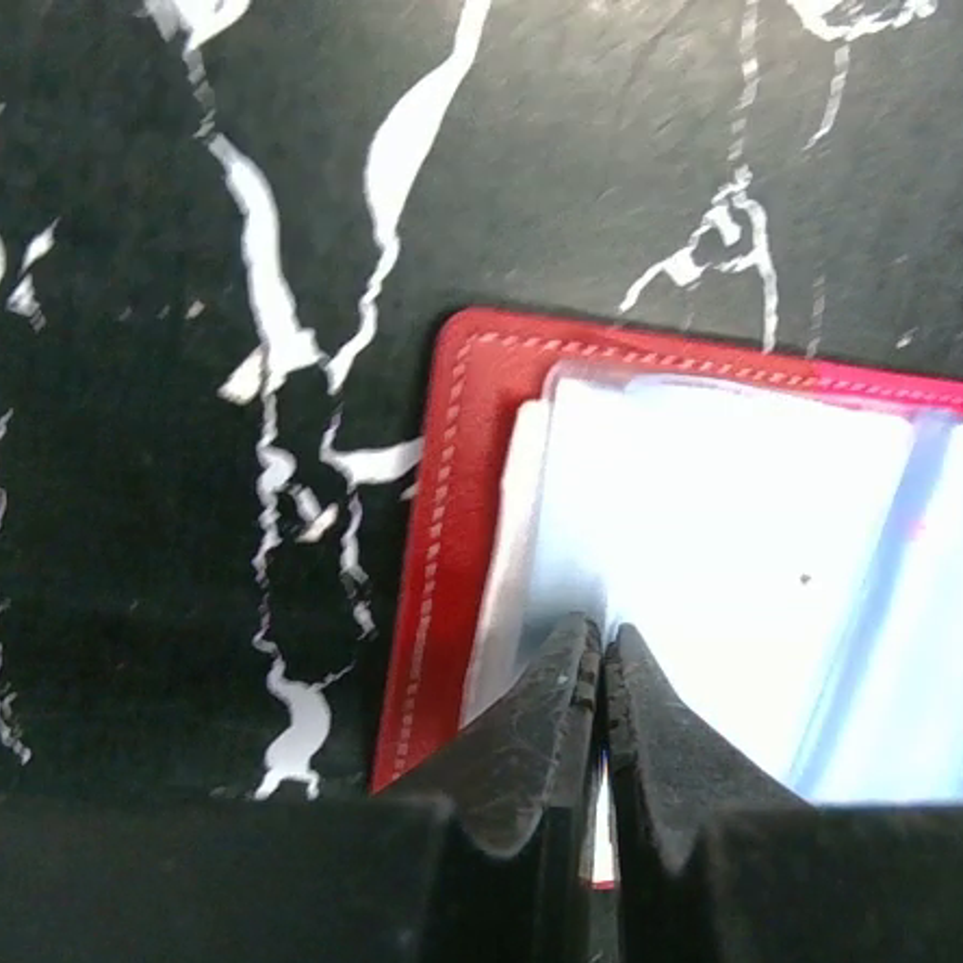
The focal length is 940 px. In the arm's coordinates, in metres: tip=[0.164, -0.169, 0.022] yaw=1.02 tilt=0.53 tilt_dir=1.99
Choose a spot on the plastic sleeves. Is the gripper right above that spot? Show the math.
Plastic sleeves: pixel (734, 545)
Going straight down, the gripper lands at: (584, 615)
Gap right in the image ≈ 0.024 m
Gap up in the image ≈ 0.013 m
Image right, in the arm's axes = (cos(yaw), sin(yaw)) = (cos(1.02), sin(1.02)) = (0.523, 0.852)
Image up, in the arm's axes = (-sin(yaw), cos(yaw)) = (-0.852, 0.523)
Move = gap right × image right + gap up × image up = 0.024 × (0.523, 0.852) + 0.013 × (-0.852, 0.523) = (0.001, 0.027) m
Goal = tip + move = (0.164, -0.169) + (0.001, 0.027) = (0.165, -0.142) m
Distance to move = √(0.001² + 0.027²) = 0.027 m
Lined up (within 0.02 m)? 0.027 ≥ 0.02, so no
